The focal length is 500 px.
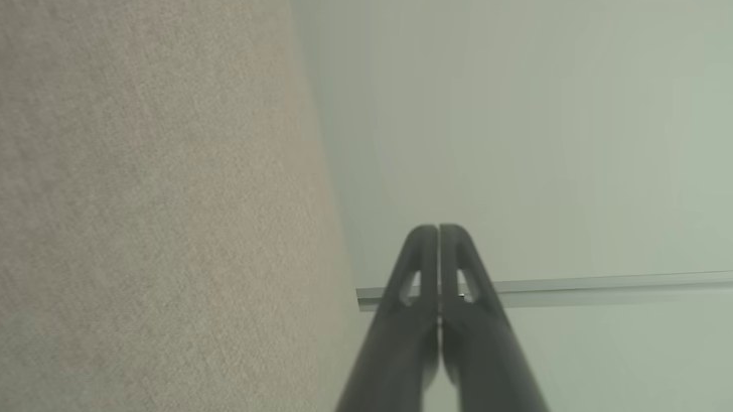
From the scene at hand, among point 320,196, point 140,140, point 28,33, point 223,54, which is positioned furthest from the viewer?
point 320,196

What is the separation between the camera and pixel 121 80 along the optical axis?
0.660 ft

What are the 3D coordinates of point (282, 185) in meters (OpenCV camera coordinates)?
(-0.057, -0.014, 0.356)

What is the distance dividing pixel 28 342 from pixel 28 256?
1.06 inches

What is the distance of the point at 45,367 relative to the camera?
177mm

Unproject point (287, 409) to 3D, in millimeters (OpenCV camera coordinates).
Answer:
(-53, 138, 360)

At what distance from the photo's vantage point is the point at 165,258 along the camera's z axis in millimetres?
227

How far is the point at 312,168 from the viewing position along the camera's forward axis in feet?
1.393

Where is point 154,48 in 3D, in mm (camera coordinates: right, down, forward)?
(-89, -66, 219)

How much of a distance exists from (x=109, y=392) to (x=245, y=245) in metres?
0.108

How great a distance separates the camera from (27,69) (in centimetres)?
16.4

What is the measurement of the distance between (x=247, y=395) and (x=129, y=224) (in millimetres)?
138

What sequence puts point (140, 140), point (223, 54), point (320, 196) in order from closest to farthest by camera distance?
point (140, 140), point (223, 54), point (320, 196)

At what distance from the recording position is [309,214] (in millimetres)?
421

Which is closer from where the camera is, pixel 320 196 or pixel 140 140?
pixel 140 140

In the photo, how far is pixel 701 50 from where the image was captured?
1.594 feet

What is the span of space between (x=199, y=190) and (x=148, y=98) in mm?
52

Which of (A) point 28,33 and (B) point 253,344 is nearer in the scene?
(A) point 28,33

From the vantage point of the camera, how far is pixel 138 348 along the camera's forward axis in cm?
21.5

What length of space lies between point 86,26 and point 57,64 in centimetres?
2.0

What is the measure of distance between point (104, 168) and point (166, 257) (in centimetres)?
5.0

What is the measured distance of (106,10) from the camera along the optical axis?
0.633 feet
